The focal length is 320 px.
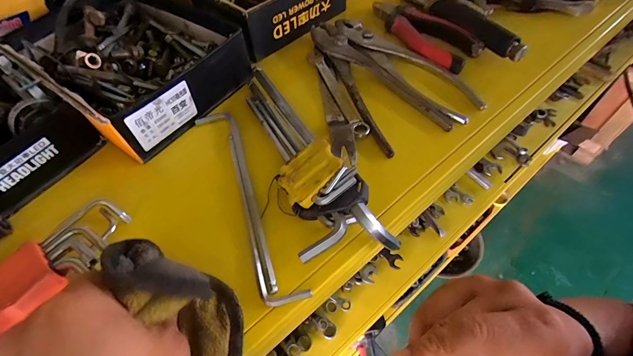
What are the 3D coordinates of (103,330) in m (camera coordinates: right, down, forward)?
(-0.091, 0.065, 0.135)

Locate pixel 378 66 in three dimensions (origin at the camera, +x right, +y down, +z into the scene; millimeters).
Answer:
(64, -116, 328)

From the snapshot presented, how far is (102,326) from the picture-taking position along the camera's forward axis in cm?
13.5

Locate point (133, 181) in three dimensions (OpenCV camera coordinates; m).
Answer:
(-0.160, 0.003, 0.276)

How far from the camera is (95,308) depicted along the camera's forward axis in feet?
0.462

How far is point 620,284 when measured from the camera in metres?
1.509

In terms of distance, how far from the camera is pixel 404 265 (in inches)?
28.94

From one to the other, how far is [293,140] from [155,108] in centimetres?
11.9

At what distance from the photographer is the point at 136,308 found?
0.526 feet

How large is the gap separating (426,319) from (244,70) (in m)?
0.285

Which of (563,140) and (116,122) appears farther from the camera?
(563,140)

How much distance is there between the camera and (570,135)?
145.2 cm

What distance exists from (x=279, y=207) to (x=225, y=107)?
0.131 meters

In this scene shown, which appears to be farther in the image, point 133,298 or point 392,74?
point 392,74

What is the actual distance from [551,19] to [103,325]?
0.511 metres

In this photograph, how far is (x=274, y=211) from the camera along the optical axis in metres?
0.240

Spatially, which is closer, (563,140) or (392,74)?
(392,74)

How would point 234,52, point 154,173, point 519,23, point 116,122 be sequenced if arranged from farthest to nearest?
point 519,23 > point 234,52 > point 154,173 > point 116,122

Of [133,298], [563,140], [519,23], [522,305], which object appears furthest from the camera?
[563,140]

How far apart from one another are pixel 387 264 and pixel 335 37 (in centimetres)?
54.0

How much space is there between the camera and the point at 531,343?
0.169 m

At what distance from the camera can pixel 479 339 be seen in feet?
0.549

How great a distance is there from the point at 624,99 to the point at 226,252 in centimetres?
172.8
